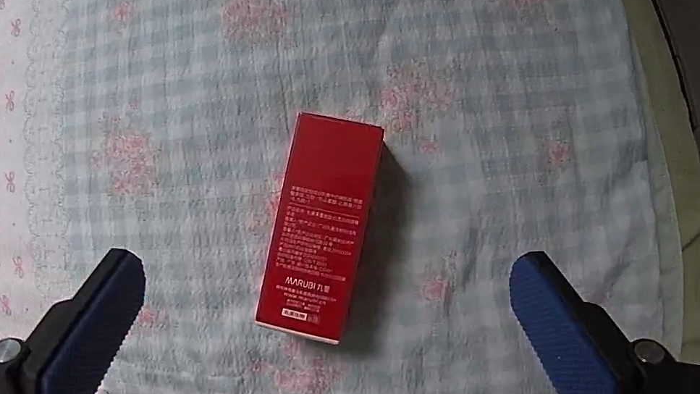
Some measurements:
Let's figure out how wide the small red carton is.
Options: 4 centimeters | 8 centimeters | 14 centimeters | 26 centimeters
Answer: 4 centimeters
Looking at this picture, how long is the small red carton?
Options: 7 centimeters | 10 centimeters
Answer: 10 centimeters
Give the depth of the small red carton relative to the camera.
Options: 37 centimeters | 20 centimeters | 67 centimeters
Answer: 20 centimeters
